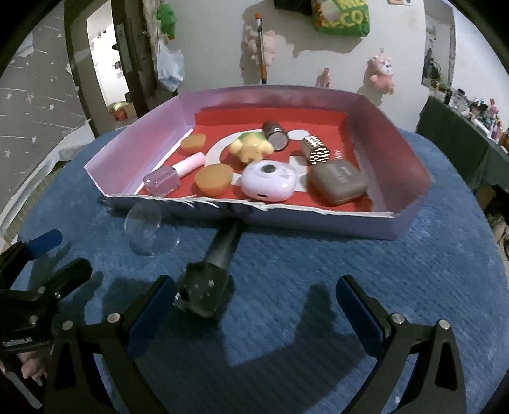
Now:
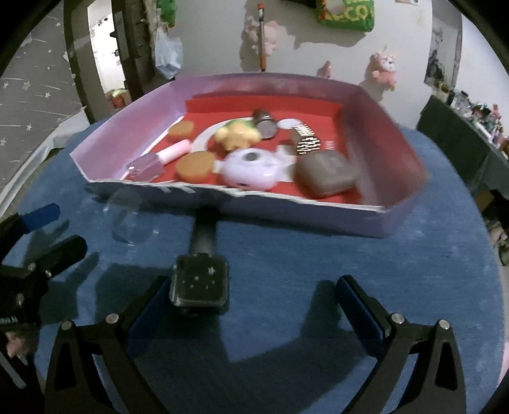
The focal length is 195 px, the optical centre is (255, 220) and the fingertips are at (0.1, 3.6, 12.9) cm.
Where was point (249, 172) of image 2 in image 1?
[268, 183]
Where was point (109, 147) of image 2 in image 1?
[122, 161]
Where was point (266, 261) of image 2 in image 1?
[286, 266]
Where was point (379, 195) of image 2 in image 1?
[388, 200]
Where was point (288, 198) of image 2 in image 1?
[308, 209]
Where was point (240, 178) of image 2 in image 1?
[259, 190]
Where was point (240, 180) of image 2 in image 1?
[260, 191]
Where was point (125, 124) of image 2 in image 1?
[136, 137]
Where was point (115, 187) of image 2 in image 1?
[133, 201]
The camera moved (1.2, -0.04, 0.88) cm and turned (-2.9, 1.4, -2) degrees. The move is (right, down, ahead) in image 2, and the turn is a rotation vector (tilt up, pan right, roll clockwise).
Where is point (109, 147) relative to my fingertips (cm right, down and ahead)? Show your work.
Same point in image 1: (122, 161)
Lens distortion: too large to triangulate
Estimated depth ≈ 18.7 cm
Right of the camera ≈ -18.7 cm
Down from the camera ≈ -9.4 cm
From the fingertips = (right, down, depth) − fingertips = (-18.7, -9.4, 18.7) − (0.1, 3.6, 12.9) = (-18.8, -13.0, 5.8) cm
Between the fingers? no
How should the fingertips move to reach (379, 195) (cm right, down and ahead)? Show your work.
Same point in image 1: (388, 200)
Lens distortion: too large to triangulate
Estimated depth ≈ 15.6 cm
Right of the camera ≈ 11.7 cm
Down from the camera ≈ -2.4 cm
From the fingertips = (right, down, depth) − fingertips = (11.7, -2.4, 15.6) − (0.1, 3.6, 12.9) = (11.6, -6.0, 2.7) cm
Between the fingers? no
